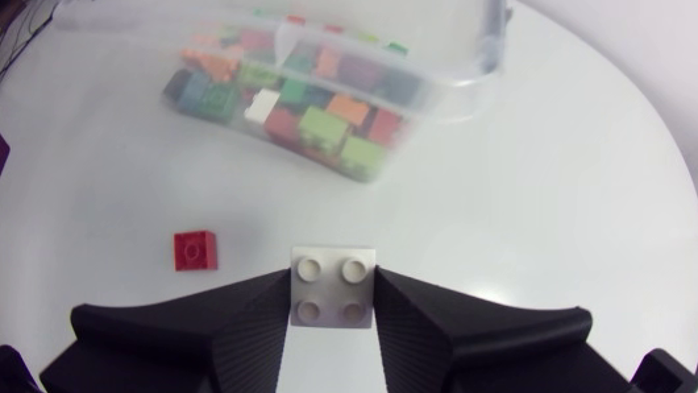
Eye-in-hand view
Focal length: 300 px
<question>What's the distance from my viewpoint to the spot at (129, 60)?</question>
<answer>About 29.5 centimeters</answer>
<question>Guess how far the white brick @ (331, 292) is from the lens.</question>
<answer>About 10.0 centimeters</answer>
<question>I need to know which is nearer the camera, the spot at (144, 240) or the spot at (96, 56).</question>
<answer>The spot at (144, 240)</answer>
